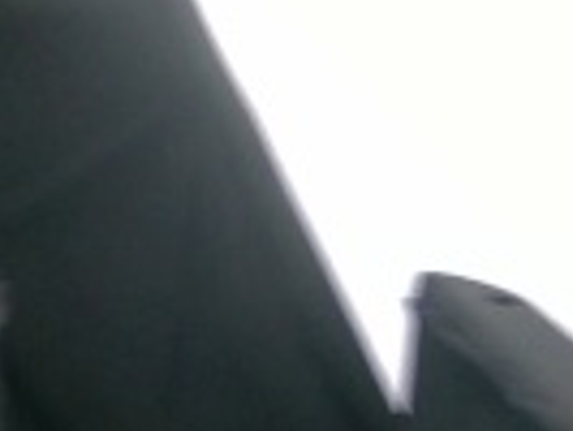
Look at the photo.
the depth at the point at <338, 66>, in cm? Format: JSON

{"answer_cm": 20.0}

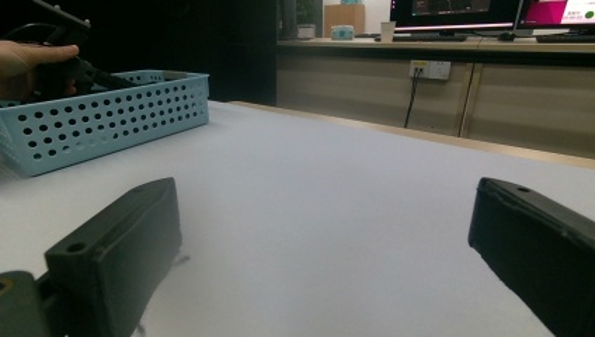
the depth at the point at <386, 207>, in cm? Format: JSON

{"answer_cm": 28.8}

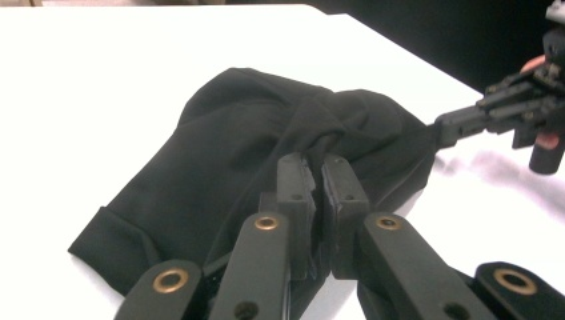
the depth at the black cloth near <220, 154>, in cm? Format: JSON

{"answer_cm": 19.9}

